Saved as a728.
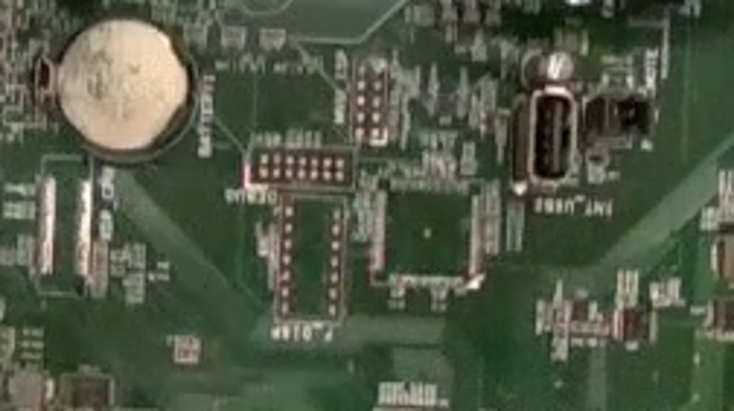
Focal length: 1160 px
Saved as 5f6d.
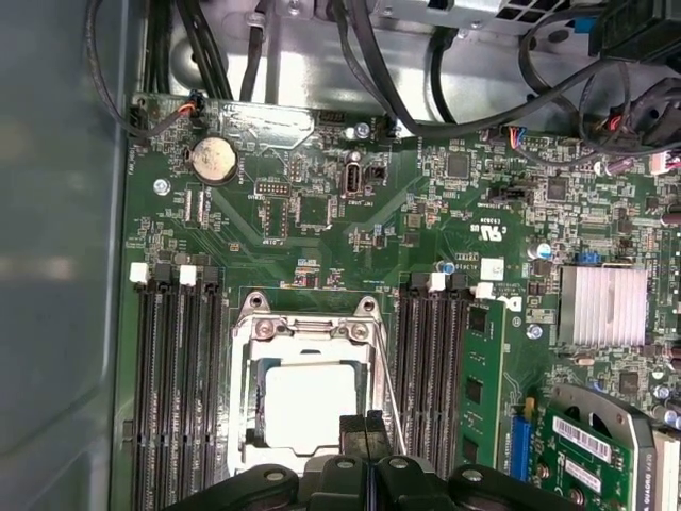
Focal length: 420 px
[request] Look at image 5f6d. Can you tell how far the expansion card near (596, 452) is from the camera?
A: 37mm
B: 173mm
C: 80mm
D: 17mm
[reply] B
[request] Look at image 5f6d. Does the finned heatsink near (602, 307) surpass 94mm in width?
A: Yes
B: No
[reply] B
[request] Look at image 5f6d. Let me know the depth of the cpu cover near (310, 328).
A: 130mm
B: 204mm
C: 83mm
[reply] B
